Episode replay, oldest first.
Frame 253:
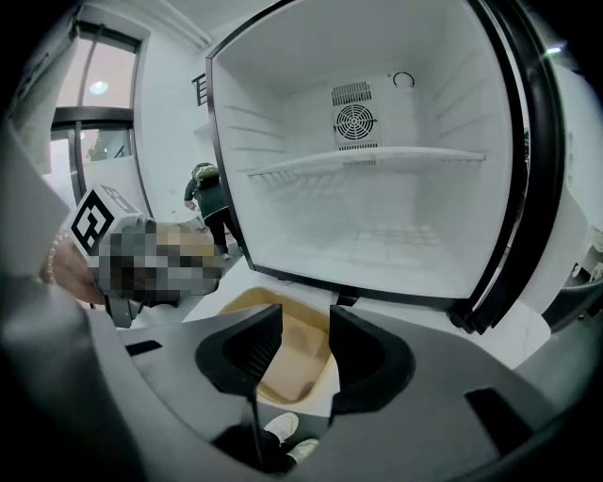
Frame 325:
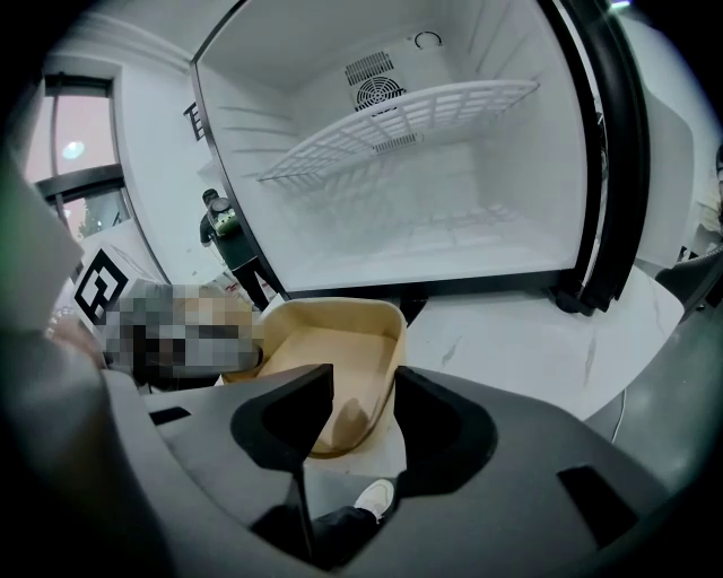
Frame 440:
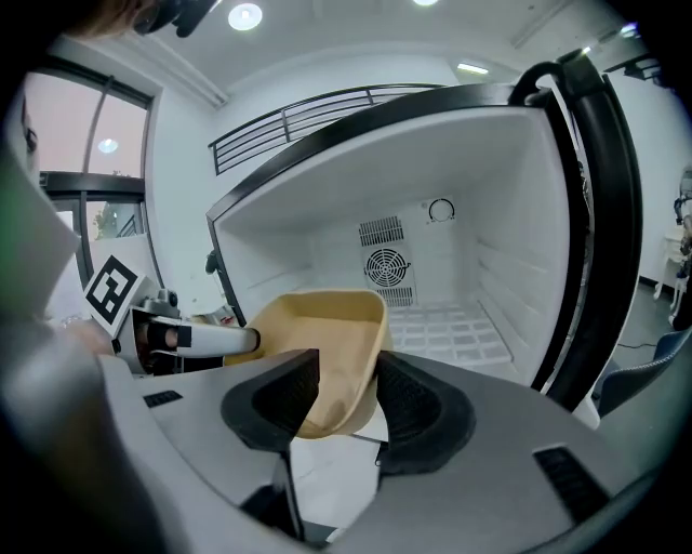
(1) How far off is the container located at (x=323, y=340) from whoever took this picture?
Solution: 14.5 cm
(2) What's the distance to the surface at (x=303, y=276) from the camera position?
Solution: 36.4 cm
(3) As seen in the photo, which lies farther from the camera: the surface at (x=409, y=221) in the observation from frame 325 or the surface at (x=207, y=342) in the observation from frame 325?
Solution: The surface at (x=409, y=221) in the observation from frame 325
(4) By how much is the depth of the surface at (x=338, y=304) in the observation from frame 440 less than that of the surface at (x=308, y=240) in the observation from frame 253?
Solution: 17.6 cm
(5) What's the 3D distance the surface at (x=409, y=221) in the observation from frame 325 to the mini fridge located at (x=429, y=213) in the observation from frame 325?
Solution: 4.3 cm
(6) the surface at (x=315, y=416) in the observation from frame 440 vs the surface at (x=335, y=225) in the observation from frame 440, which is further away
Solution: The surface at (x=335, y=225) in the observation from frame 440
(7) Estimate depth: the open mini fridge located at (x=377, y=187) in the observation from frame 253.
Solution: 30.0 cm
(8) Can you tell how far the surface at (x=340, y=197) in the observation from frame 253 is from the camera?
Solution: 34.9 cm
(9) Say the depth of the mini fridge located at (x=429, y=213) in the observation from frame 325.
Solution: 30.7 cm
